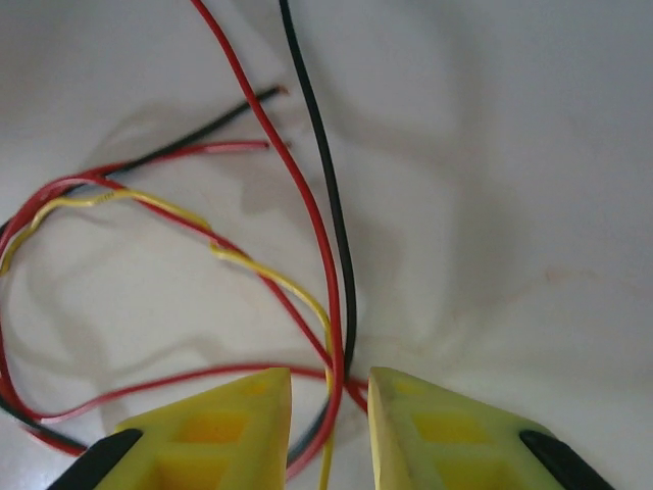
estimated depth of the surface at 630,448 (mm)	105
measured depth of the surface at 637,153 (mm)	104
Euclidean distance the surface at 462,281 to the surface at 630,448 (mm)	60
the surface at 109,447 camera depth (mm)	60
the surface at 462,281 vs the surface at 24,376 nearer camera	surface at 462,281
depth to the surface at 258,327 (mm)	145
the surface at 24,376 ↔ the surface at 637,153 distance (mm)	258
the surface at 306,429 depth (from camera) (mm)	139
